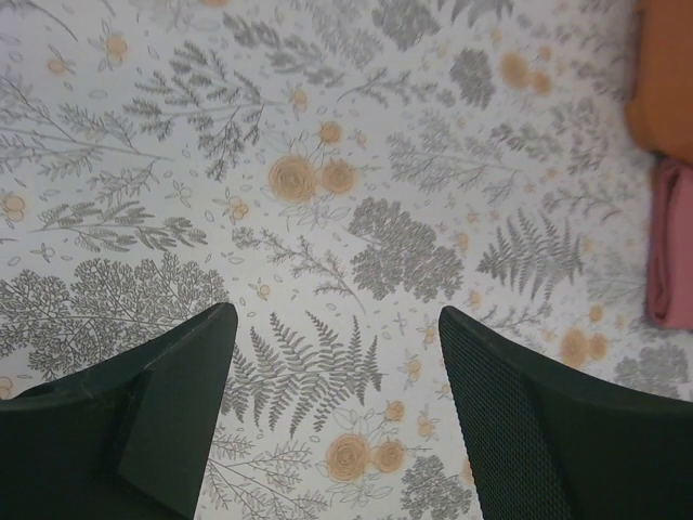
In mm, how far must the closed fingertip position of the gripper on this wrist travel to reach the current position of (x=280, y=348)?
200

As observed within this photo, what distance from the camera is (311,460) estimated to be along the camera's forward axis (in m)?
0.34

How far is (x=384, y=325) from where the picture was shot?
1.238 ft

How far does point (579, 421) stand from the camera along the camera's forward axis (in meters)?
0.06

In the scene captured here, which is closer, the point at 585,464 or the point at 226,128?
the point at 585,464

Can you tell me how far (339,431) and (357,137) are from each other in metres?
0.25

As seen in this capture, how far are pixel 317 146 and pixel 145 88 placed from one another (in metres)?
0.14

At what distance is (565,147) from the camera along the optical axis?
1.586 feet

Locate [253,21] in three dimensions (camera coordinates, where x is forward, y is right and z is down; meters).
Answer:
(0.341, -0.068, -0.197)

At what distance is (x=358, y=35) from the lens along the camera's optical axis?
1.247 ft

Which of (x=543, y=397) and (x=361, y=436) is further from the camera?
(x=361, y=436)

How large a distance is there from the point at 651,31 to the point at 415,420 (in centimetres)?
54.5

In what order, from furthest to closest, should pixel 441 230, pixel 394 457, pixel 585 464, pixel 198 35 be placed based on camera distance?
1. pixel 441 230
2. pixel 394 457
3. pixel 198 35
4. pixel 585 464

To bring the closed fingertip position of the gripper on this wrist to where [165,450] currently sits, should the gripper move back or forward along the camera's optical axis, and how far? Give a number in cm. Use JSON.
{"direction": "back", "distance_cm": 5.6}

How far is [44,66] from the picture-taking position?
282 mm

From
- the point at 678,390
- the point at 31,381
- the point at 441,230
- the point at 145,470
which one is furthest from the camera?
the point at 678,390

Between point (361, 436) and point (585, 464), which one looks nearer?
point (585, 464)

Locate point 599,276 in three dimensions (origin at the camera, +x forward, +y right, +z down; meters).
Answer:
(0.496, 0.308, 0.015)

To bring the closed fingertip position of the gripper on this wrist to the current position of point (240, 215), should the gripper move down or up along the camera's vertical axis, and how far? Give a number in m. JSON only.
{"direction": "up", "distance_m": 0.056}

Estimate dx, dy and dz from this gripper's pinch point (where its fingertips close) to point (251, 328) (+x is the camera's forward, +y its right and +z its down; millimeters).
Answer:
(180, -66, 32)

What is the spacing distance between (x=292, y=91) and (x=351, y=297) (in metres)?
0.18

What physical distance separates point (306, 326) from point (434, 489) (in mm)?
201

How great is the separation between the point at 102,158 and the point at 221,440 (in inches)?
8.69

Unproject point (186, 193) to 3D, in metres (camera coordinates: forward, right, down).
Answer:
(0.315, -0.112, -0.052)

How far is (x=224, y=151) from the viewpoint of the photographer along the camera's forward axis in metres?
0.33

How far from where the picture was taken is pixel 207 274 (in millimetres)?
318

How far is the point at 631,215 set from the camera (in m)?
0.53
